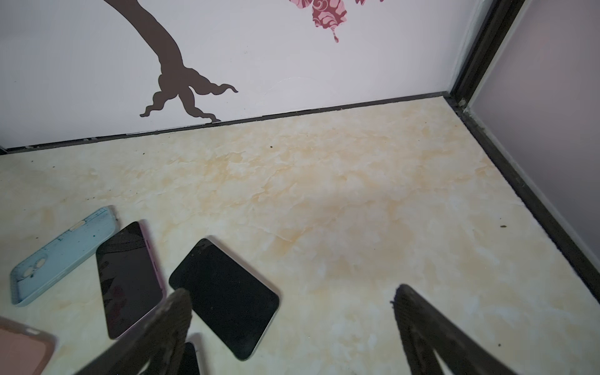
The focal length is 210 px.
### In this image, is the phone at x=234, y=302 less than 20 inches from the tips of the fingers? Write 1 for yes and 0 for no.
1

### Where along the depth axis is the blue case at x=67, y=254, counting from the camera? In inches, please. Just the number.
13.3

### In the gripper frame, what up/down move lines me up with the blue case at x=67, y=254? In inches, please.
down by 6.6

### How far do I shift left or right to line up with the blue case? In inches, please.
left by 14.0

